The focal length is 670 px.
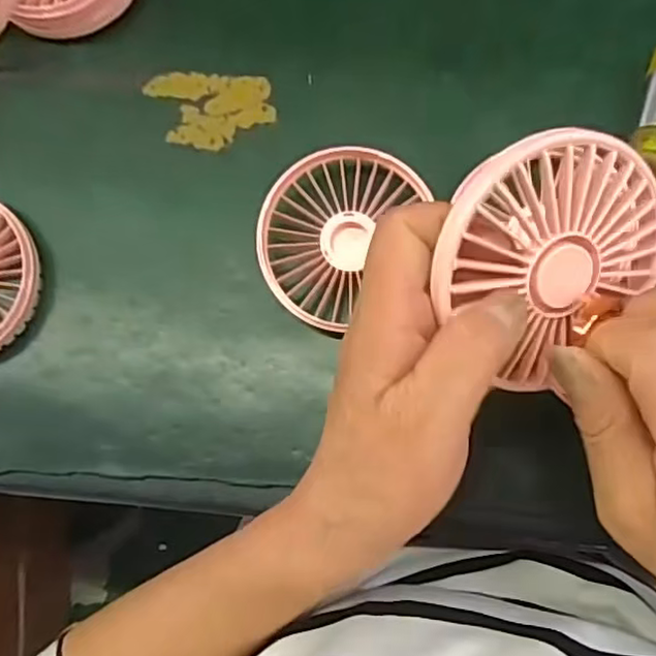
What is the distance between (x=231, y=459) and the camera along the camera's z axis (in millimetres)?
333

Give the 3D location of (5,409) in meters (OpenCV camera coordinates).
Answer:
(-0.164, 0.045, 0.359)

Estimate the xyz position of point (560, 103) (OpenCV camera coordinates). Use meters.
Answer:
(0.120, -0.111, 0.347)

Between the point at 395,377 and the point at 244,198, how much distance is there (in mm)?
189

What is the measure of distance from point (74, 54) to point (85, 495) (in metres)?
0.24

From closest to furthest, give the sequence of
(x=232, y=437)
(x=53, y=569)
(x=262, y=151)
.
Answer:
1. (x=232, y=437)
2. (x=262, y=151)
3. (x=53, y=569)

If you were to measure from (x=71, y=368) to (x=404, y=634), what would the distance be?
8.73 inches

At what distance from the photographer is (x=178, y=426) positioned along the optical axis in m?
0.34

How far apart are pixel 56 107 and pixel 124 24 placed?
5.9 centimetres

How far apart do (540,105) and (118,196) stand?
223mm

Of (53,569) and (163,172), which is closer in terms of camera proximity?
(163,172)

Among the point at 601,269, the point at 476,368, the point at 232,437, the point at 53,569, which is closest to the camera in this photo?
the point at 476,368

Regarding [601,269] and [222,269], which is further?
[222,269]

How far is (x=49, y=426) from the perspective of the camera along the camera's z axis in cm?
35.4

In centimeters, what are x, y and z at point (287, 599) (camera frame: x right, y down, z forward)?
(-1.4, 9.9, 23.2)

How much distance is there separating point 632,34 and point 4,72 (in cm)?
33.3

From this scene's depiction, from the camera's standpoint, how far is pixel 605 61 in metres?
0.35

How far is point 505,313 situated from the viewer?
0.680 feet

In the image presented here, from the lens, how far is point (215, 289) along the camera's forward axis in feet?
1.16

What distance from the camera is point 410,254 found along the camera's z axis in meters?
0.22

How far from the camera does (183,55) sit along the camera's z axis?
0.39 m

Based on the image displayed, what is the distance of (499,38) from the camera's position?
359 millimetres
